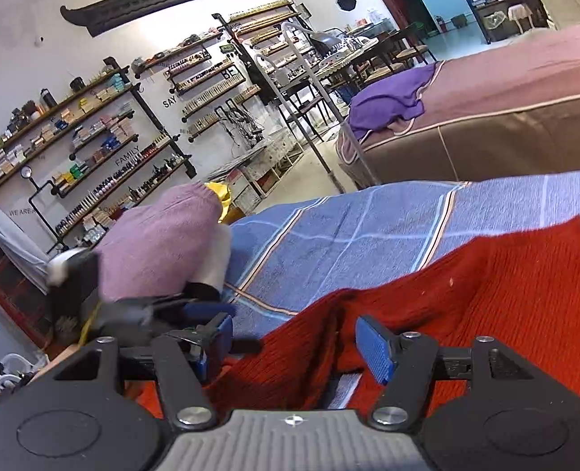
The range from the camera to pixel <228, 51> is three hundred thirty-five centimetres.
Checking pixel <527, 289> against pixel <79, 194>, the one with less depth is pixel <527, 289>.
The distance from the camera to pixel <207, 223> is fifty-two centimetres.
Comparing how far pixel <197, 138> and pixel <290, 108> are from the camera, the nearer is pixel <197, 138>.
Straight-line distance, pixel <228, 51> to pixel <290, 108>: one hundred centimetres.
The z-distance from the camera to pixel <147, 6> is two hundred fifty-nine centimetres.
